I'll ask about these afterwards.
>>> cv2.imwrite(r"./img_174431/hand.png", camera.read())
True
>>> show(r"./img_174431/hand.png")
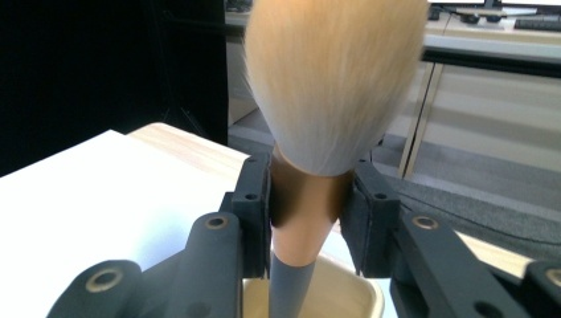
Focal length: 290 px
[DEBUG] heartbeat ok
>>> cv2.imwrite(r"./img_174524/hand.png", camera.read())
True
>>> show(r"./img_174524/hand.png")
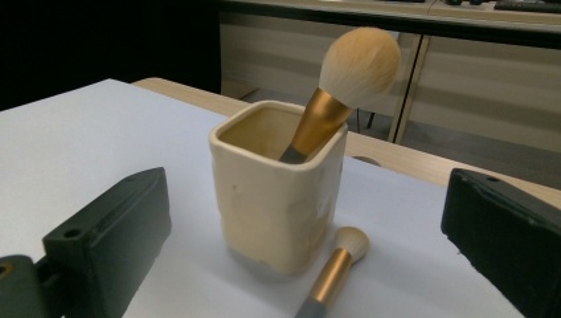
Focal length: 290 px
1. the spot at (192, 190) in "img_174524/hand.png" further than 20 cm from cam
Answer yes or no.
yes
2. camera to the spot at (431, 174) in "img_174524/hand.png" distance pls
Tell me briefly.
That's 37.3 cm.
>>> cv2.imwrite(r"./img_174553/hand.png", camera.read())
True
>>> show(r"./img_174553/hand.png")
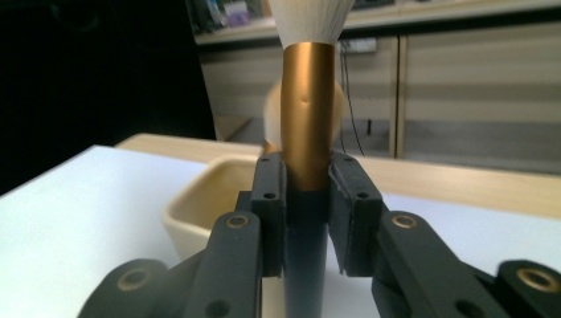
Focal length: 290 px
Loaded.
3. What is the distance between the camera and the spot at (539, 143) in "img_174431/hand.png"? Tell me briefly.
Close to 112.0 cm.
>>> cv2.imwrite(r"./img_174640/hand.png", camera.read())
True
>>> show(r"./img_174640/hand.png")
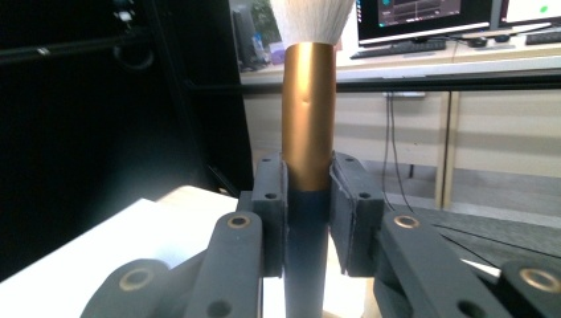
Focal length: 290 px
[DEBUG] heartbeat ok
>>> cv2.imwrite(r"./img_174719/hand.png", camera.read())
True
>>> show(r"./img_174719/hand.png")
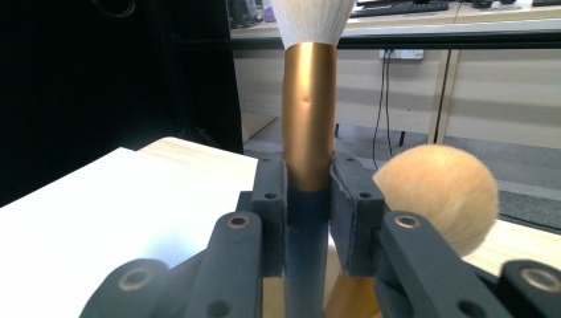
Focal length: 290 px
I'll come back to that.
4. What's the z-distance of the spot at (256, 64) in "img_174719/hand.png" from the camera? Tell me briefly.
Roughly 153.0 cm.
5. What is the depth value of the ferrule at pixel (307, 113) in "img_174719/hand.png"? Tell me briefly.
Depth: 9.2 cm.
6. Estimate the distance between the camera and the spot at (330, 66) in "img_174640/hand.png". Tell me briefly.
9.0 cm, roughly.
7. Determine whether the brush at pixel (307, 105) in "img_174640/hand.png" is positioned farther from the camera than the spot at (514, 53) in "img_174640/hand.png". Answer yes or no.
no
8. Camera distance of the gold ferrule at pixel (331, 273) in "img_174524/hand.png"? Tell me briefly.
Depth: 21.0 cm.
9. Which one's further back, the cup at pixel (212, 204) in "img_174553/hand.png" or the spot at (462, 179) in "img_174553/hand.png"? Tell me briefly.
The spot at (462, 179) in "img_174553/hand.png" is deeper.
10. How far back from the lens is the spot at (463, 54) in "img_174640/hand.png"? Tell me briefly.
107.6 cm from the camera.
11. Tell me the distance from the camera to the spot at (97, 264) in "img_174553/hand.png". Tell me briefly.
The depth is 30.7 cm.
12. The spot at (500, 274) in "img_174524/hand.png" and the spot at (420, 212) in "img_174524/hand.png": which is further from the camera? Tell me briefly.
The spot at (420, 212) in "img_174524/hand.png" is the more distant one.
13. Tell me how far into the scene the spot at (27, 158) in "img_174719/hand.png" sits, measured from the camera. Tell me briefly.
The spot at (27, 158) in "img_174719/hand.png" sits about 107.6 cm away.
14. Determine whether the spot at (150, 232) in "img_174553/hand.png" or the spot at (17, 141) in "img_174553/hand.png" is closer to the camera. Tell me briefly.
the spot at (150, 232) in "img_174553/hand.png"
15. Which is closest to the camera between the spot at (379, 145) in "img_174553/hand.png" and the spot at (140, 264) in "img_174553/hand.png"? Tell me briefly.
The spot at (140, 264) in "img_174553/hand.png" is in front.
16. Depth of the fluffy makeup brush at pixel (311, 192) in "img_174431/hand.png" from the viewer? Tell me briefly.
That's 8.4 cm.
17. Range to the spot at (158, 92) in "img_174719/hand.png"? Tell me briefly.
It's roughly 151.3 cm from the lens.
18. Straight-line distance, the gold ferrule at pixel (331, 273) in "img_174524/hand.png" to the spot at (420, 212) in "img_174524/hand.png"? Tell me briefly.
Best guess: 13.4 cm.
